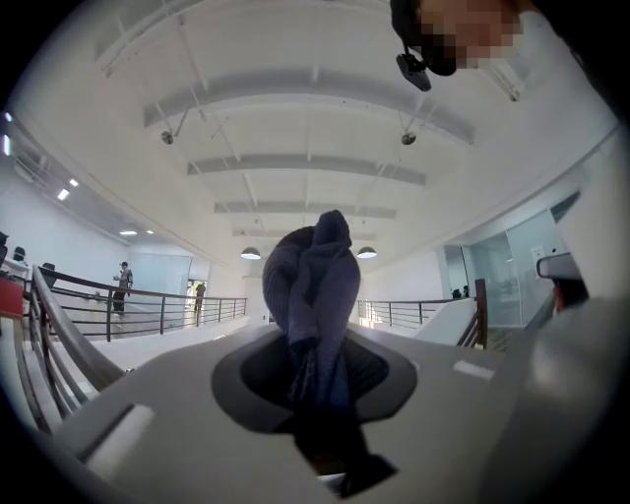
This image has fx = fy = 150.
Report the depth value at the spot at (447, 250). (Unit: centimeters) 243.8 cm
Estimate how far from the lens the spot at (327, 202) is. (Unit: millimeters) 3026 mm
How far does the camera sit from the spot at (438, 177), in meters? 1.895 m
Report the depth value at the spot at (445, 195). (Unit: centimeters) 180.9 cm
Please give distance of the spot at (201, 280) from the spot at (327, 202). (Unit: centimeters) 370.3 cm
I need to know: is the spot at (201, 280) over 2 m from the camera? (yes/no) Yes
